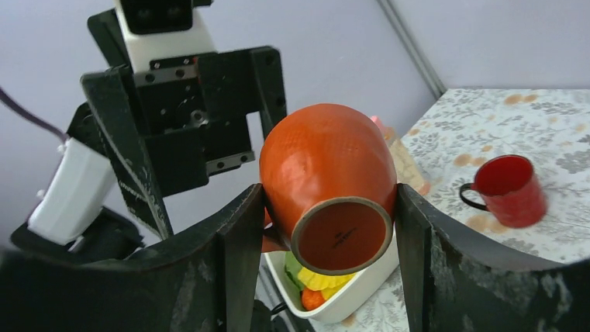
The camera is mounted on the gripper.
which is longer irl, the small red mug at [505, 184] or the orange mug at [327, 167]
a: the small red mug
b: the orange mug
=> a
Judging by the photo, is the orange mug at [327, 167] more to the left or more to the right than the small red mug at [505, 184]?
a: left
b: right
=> a
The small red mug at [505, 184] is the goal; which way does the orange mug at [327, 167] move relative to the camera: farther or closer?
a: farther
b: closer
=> a
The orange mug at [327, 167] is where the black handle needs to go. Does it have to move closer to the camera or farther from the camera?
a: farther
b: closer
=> b
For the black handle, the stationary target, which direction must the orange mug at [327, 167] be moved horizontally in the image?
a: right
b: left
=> a
